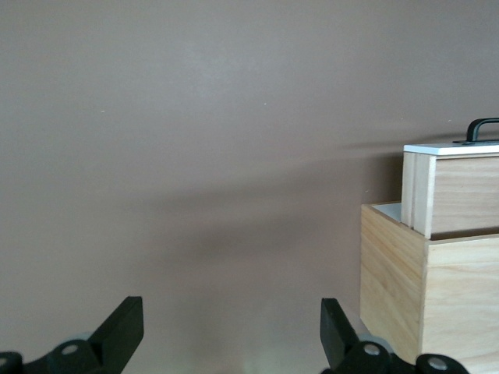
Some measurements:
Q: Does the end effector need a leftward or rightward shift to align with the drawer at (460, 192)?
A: right
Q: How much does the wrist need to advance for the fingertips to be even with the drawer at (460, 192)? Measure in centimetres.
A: 29.3 cm
